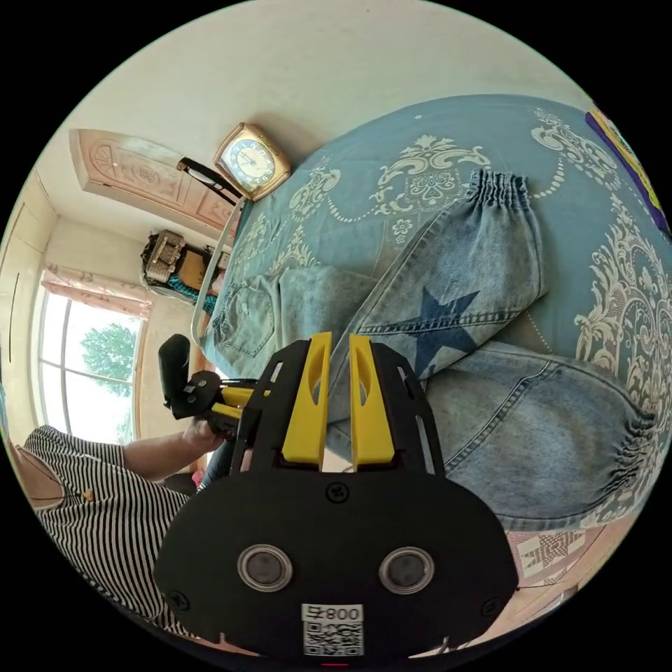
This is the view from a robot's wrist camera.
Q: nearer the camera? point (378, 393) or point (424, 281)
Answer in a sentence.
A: In this photo, of point (378, 393) and point (424, 281), the one closer to the camera is point (378, 393).
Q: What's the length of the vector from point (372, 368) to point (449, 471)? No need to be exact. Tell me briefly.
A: The estimated distance from point (449, 471) to point (372, 368) is 16 cm.
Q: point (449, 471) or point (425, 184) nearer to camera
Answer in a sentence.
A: In the comparison between point (449, 471) and point (425, 184), the closer to the camera is point (449, 471).
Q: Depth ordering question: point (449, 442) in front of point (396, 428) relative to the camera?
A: No
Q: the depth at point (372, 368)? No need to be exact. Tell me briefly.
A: Point (372, 368) has a depth from the camera of 9 cm.
